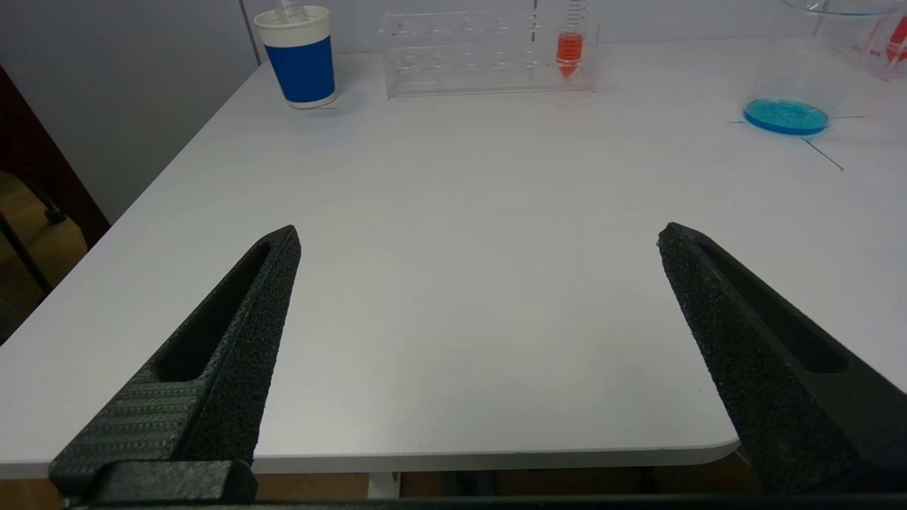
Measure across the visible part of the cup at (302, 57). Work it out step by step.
Real span ~ 6.6 cm
Edges: (270, 62), (331, 54)
Span in the image = sqrt((331 - 270)**2 + (62 - 54)**2) = 62 px
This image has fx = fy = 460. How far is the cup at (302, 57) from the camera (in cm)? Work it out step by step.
Depth = focal length * real span / span in the image = 460 * 6.6 / 62 = 49.0 cm
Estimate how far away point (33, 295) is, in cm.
152.1
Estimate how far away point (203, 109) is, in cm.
77.6
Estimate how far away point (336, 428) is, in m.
0.23
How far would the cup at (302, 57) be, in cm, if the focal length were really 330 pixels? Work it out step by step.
Depth = focal length * real span / span in the image = 330 * 6.6 / 62 = 35.1 cm
